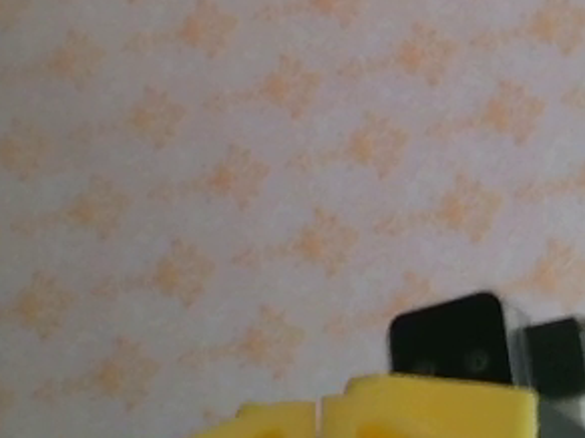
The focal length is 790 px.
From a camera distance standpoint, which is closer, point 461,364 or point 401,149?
point 461,364

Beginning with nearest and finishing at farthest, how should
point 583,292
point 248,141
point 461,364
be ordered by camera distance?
point 461,364 → point 583,292 → point 248,141

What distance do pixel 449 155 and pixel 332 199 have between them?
10.7 centimetres

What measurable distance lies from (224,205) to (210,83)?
11.2cm

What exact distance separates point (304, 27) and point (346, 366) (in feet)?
0.978

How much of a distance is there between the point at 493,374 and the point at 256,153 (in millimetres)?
475

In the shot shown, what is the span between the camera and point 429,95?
2.240ft

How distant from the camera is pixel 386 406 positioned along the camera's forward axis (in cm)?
14.6

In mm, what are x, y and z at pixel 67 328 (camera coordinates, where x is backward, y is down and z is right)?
(-679, 91, -189)

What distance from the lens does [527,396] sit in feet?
0.499

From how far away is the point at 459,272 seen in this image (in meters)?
0.658

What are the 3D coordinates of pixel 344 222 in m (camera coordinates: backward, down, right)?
(-0.672, 0.002, 0.045)

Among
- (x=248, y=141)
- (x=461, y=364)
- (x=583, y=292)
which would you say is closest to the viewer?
(x=461, y=364)

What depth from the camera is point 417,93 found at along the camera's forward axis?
2.244 feet

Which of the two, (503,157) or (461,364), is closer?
(461,364)

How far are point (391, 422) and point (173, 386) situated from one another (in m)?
0.599

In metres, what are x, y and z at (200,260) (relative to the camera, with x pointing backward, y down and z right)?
(-0.678, 0.034, -0.078)

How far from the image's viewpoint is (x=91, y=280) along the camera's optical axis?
26.94 inches

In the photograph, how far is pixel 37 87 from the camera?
2.356ft

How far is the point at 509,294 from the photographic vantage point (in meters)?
0.651

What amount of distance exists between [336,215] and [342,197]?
0.016m

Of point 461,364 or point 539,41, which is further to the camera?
point 539,41

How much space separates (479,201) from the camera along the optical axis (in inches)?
26.19
